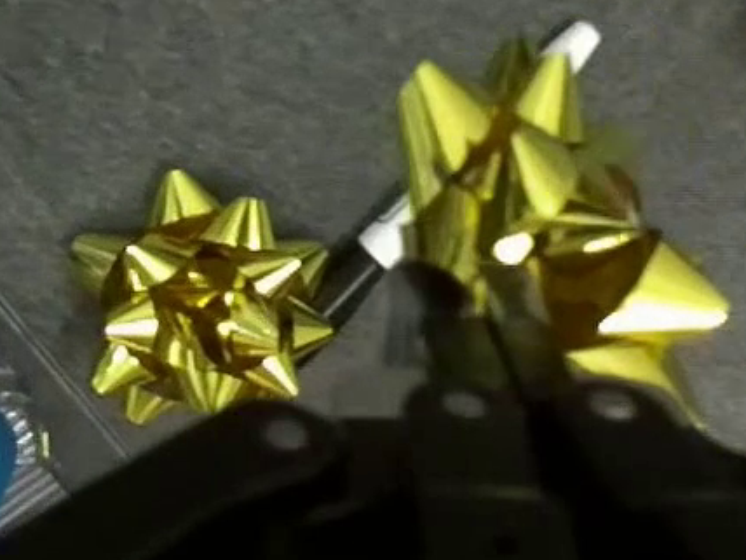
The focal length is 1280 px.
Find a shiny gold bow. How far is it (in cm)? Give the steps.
Pixel: (215, 325)
Endpoints: (100, 305), (321, 272)
Span in the image = sqrt((321 - 100)^2 + (305 - 272)^2) = 223 px
Actual span: about 5.8 cm
Depth = focal length * actual span / span in the image = 1280 * 5.8 / 223 = 33.3 cm
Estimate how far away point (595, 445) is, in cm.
12.1
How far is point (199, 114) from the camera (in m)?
0.327
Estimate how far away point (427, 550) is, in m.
0.096
